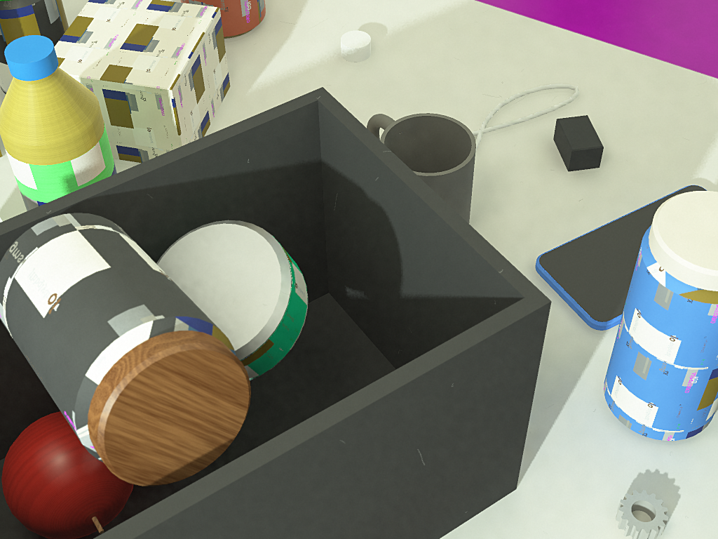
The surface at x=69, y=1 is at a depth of 97 cm.
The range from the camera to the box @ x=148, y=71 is 76 cm.
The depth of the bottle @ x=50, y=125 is 65 cm.
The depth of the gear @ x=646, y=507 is 59 cm.
